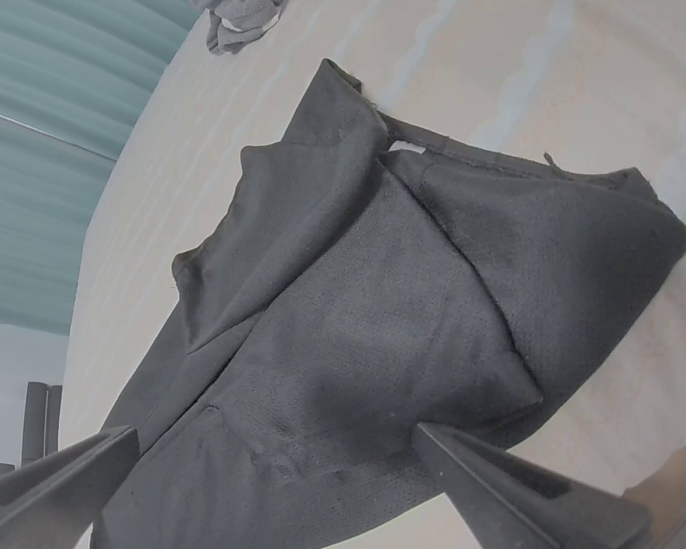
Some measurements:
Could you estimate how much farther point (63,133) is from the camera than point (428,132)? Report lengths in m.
0.883 m.
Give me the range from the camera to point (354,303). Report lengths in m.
0.129 m.
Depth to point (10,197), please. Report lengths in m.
1.016 m.
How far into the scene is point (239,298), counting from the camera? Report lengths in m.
0.169 m.
